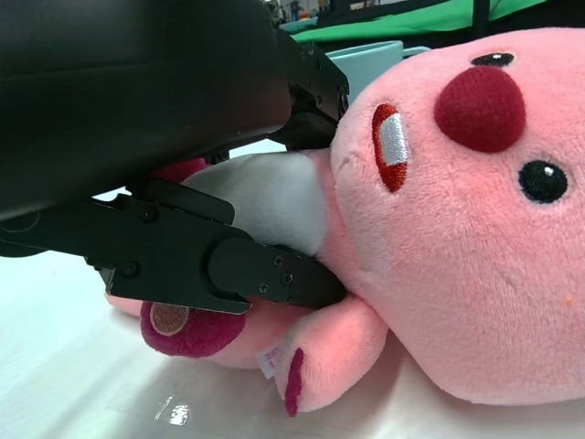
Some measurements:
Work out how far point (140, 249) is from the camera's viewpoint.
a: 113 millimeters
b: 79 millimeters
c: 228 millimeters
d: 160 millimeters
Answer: b
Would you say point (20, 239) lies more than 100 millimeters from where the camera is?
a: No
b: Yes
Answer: a
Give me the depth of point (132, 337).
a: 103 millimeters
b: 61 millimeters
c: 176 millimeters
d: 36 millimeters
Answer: c
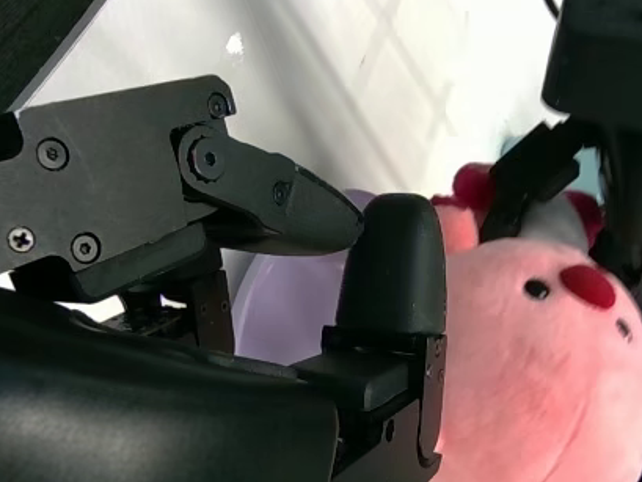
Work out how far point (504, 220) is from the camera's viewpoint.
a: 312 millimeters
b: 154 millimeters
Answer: a
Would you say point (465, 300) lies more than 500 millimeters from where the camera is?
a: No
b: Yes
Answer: a
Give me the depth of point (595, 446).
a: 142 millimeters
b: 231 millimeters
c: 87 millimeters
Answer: b
